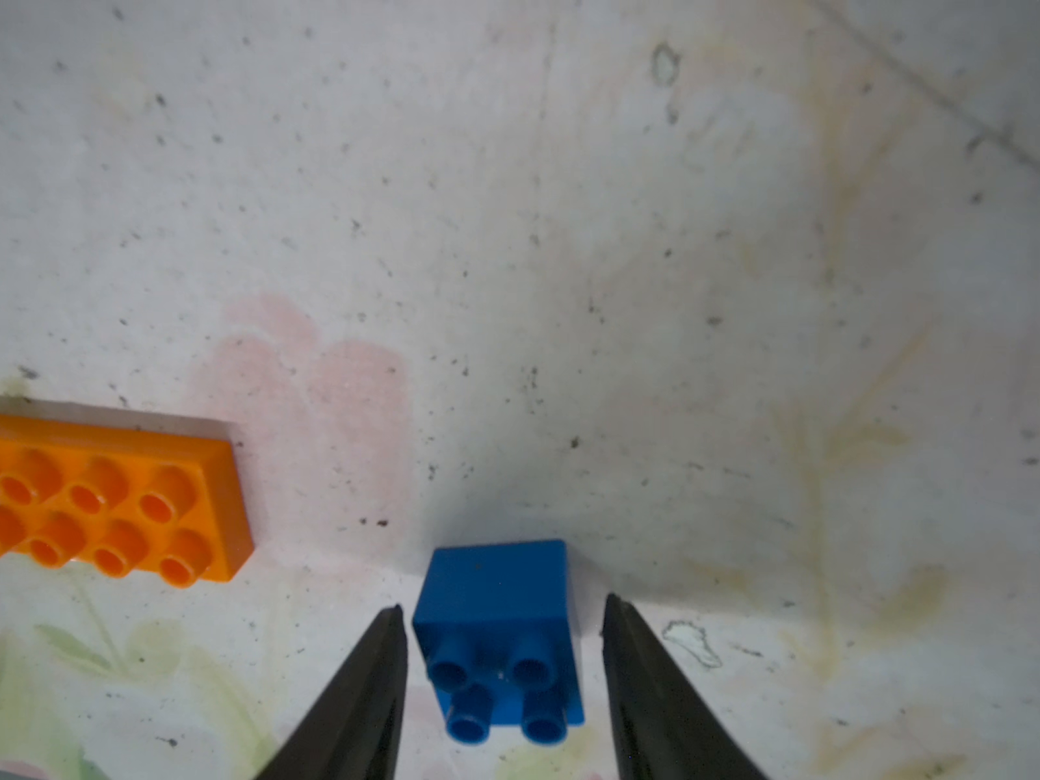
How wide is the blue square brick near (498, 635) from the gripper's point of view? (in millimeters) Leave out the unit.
29
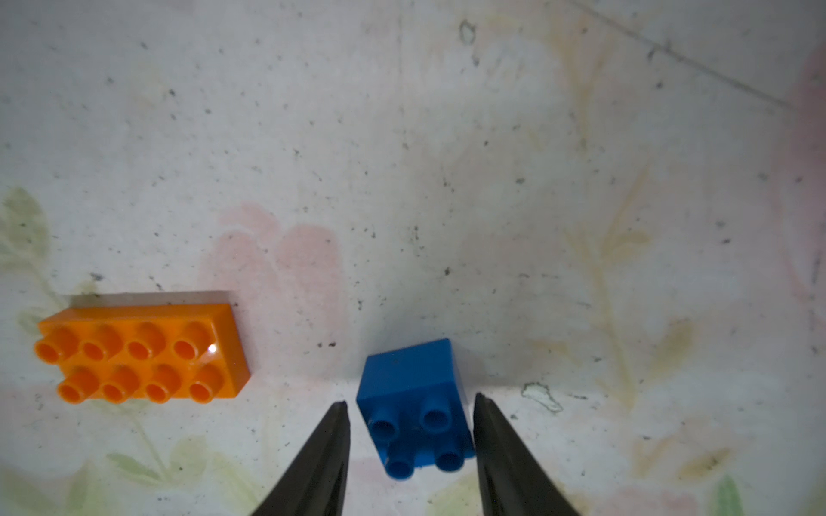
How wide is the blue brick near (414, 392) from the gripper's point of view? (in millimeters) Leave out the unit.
29
